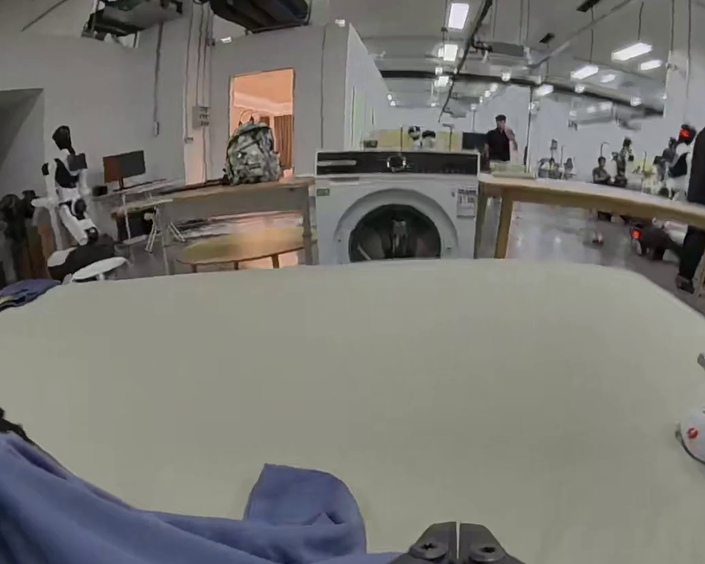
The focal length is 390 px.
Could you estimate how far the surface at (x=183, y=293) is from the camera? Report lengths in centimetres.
85.0
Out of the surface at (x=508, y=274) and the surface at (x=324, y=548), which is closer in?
surface at (x=324, y=548)
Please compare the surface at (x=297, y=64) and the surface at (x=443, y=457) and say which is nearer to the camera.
surface at (x=443, y=457)
